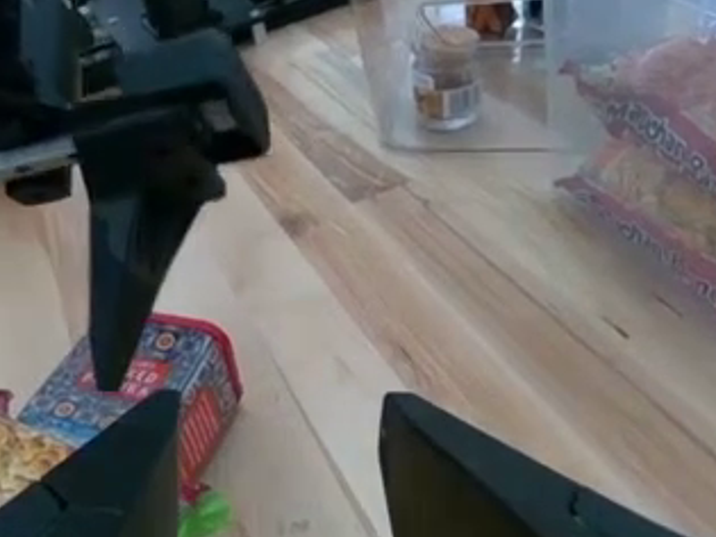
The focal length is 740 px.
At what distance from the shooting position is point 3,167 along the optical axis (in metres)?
0.23

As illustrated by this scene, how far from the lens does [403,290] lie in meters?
0.38

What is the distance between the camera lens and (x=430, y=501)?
0.291ft

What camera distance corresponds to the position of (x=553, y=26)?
34.7 centimetres

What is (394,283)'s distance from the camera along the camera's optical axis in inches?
15.18

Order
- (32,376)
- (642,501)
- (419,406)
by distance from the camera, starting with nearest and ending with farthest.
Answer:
(419,406) → (642,501) → (32,376)

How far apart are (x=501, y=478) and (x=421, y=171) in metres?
0.39

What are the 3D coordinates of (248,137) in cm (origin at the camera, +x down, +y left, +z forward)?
(-4.1, 3.5, 23.3)

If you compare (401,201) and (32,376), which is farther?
(401,201)

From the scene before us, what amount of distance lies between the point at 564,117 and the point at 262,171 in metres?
0.19

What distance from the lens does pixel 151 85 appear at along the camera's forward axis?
20.0cm

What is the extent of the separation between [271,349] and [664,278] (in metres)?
0.18

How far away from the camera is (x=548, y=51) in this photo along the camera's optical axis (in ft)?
1.18

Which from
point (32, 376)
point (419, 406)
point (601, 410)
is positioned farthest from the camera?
point (32, 376)

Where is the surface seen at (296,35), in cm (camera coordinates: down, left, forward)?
(-20.6, 5.7, 66.4)

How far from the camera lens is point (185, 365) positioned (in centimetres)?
29.0

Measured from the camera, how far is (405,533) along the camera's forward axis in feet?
0.31

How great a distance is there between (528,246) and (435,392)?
0.11 meters

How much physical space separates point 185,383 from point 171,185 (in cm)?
8.8

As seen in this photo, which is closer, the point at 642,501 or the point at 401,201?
the point at 642,501

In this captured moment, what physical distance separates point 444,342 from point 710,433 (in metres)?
0.11

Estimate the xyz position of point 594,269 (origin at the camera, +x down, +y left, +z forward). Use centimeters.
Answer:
(0.1, -10.9, 37.9)

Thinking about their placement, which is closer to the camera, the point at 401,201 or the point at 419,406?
the point at 419,406
